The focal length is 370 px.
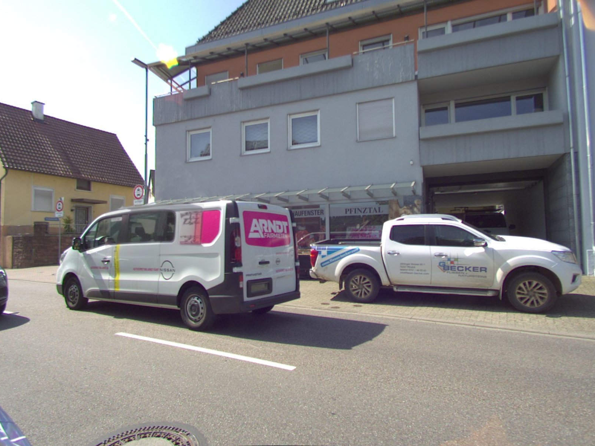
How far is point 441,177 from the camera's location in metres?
13.2

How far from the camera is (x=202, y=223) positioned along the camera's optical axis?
5.57m

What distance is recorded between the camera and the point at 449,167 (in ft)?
38.2

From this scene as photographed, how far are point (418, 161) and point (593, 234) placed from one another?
465 cm

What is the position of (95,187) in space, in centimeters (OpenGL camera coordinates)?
(-1354, 233, -2432)

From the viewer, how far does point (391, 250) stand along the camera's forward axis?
7.86 m

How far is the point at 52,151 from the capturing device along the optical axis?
77.6 ft

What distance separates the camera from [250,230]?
5.10m

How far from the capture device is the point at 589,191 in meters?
9.84

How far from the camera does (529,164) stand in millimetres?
11437

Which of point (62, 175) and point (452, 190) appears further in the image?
point (62, 175)

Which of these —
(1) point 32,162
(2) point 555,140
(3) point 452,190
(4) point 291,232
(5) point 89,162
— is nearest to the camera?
(4) point 291,232

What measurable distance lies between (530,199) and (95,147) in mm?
27929

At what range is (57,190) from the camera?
72.6ft

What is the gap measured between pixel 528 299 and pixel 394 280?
7.78ft

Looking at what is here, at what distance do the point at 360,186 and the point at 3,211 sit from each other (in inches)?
802

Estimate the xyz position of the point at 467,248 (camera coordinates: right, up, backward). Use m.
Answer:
(3.29, -0.49, -7.33)

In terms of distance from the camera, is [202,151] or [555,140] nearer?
[555,140]

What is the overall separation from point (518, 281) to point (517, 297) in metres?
0.41

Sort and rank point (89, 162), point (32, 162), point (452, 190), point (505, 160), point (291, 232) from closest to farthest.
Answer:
point (291, 232) → point (505, 160) → point (452, 190) → point (32, 162) → point (89, 162)

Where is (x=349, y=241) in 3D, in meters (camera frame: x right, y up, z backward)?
(0.85, -0.29, -6.16)

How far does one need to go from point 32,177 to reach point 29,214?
6.94ft

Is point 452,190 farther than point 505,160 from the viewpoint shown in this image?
Yes
